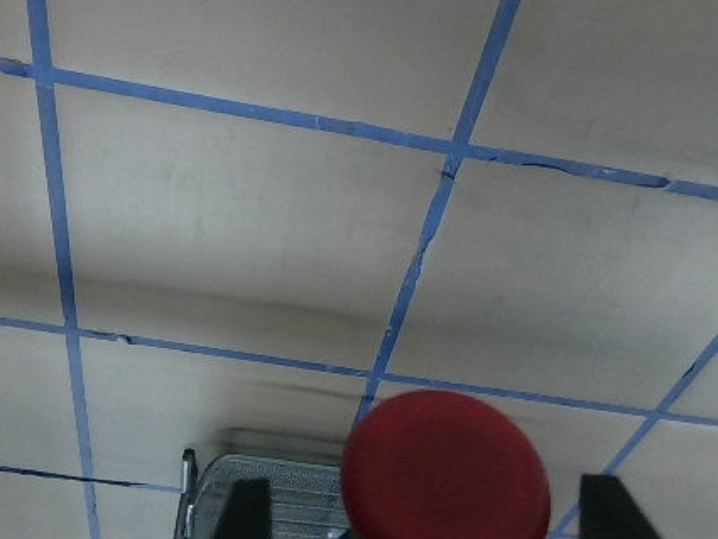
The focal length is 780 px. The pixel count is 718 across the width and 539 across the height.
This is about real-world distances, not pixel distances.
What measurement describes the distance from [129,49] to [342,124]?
12.4 centimetres

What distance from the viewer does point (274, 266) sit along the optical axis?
0.54 meters

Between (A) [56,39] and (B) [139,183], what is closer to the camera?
(A) [56,39]

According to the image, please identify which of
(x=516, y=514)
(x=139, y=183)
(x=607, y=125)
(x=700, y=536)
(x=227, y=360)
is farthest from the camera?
(x=700, y=536)

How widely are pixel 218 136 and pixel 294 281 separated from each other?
0.434ft

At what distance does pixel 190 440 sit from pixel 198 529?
106mm

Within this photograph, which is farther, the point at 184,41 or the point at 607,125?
the point at 607,125

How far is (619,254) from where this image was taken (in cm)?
52.1

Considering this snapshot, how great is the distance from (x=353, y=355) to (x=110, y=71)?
28.9 centimetres

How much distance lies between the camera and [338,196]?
49.2 cm

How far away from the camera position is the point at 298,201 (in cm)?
49.7

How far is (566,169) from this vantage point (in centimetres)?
46.9

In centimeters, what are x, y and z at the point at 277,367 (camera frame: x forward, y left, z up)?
(63.1, 6.5, -7.8)

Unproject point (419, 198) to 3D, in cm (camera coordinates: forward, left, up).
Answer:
(49.1, -3.8, 4.5)

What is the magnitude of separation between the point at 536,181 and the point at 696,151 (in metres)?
0.09

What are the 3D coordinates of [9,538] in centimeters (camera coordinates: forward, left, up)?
(88.4, 38.8, -29.8)

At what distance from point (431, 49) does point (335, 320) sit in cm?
23.7

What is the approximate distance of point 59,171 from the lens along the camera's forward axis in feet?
1.59

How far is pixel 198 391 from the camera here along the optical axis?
66.0 cm

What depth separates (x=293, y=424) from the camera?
69.2 cm

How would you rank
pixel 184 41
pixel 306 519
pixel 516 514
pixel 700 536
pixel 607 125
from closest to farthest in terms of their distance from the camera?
pixel 516 514 < pixel 184 41 < pixel 607 125 < pixel 306 519 < pixel 700 536

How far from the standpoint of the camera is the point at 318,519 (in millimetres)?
772

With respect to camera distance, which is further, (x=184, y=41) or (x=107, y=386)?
(x=107, y=386)
